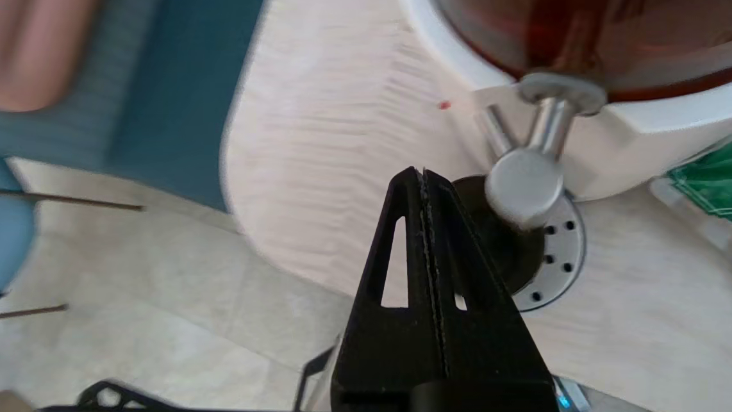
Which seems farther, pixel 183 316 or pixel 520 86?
pixel 183 316

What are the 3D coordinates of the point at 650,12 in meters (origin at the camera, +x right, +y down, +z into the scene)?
(0.085, -0.058, 0.119)

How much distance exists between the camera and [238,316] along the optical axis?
56.21 inches

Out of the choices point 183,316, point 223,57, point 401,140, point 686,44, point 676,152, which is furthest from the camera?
point 183,316

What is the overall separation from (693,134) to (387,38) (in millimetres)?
354

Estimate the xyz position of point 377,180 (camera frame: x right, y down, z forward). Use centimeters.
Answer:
(1.2, -2.7, 44.4)

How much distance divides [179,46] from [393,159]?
2.497 feet

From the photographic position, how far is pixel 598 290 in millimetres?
361

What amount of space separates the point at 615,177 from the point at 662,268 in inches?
5.99

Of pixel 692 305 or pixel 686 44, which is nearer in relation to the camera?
pixel 686 44

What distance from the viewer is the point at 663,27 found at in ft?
0.405

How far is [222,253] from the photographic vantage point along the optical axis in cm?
148.1

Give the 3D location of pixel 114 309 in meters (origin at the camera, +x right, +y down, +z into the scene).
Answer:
(-0.986, 0.404, 1.648)

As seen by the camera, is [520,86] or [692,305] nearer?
[520,86]

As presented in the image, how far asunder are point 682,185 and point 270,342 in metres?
1.297

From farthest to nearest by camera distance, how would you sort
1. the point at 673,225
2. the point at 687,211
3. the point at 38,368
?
the point at 38,368 → the point at 673,225 → the point at 687,211

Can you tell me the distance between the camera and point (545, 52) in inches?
5.92

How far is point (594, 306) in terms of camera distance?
36.0cm

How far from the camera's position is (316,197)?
467 millimetres

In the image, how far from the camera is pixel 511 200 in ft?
0.465

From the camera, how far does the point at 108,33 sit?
3.079ft

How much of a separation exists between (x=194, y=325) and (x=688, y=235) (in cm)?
150.8

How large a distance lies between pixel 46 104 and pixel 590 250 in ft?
3.247
